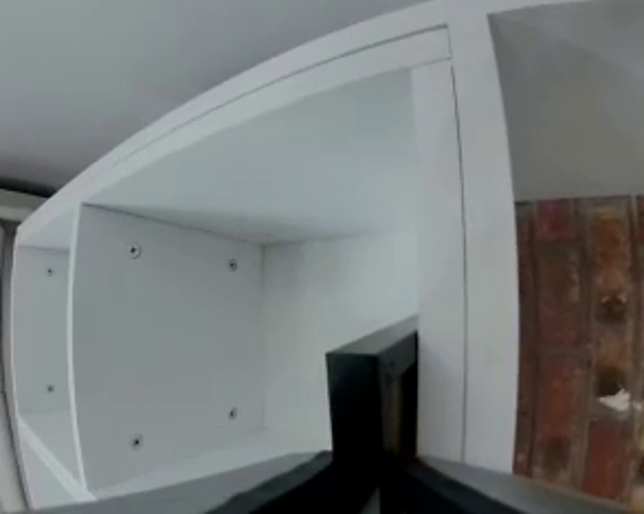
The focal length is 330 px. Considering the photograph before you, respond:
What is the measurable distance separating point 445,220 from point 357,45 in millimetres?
90

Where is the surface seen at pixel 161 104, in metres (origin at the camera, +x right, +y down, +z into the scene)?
(-0.364, -0.348, 0.707)

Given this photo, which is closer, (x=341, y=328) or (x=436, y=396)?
(x=436, y=396)

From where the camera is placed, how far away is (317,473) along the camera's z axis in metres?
0.087

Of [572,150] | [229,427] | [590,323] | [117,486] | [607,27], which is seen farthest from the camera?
[229,427]

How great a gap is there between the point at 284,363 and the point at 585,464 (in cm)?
39.6

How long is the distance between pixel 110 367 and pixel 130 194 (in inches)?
6.24

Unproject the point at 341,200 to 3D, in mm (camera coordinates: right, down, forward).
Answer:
(16, -47, 279)

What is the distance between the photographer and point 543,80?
0.133 m

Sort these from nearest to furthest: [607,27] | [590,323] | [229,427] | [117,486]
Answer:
[607,27] < [117,486] < [590,323] < [229,427]

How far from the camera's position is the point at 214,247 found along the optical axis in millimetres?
398

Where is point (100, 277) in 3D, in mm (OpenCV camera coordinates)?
(-204, 15, 282)

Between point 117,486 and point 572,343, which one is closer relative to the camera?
point 117,486

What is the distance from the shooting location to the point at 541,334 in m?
0.322

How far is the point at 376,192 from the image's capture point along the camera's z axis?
254 millimetres

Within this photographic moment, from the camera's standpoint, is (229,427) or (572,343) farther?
(229,427)

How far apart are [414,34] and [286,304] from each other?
360mm

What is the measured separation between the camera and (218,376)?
382mm

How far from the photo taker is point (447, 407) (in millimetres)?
94

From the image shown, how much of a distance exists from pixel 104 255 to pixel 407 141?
0.915 ft

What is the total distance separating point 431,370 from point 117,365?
0.988 feet

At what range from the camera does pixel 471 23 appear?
108 millimetres

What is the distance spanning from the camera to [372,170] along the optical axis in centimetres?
21.6
